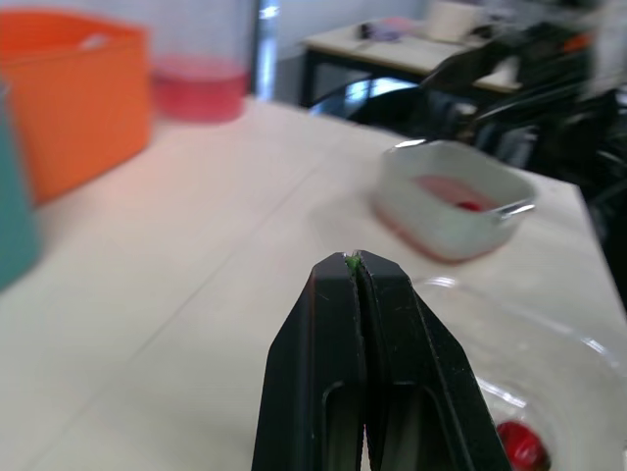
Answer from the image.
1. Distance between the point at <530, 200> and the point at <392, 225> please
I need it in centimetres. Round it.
15cm
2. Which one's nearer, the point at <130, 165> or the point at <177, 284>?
the point at <177, 284>
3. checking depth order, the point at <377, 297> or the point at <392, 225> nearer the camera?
the point at <377, 297>
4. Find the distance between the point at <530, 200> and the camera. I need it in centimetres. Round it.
42cm
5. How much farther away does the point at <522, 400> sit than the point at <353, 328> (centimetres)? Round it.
23cm
